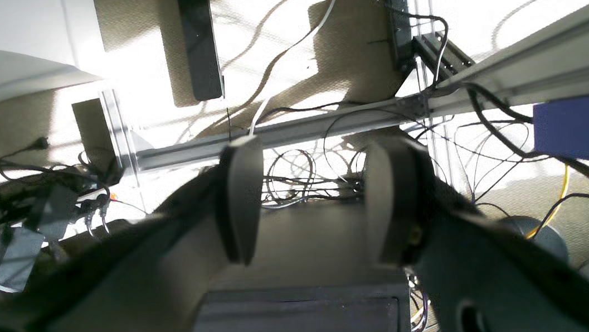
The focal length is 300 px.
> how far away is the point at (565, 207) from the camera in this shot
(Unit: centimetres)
Estimated at 72.2cm.
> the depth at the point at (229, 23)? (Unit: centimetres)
About 74.5cm.
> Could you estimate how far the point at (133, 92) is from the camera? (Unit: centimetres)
About 78.9cm from the camera.
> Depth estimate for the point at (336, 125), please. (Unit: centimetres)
Close to 74.1cm.
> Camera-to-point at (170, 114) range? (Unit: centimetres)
About 78.3cm from the camera.
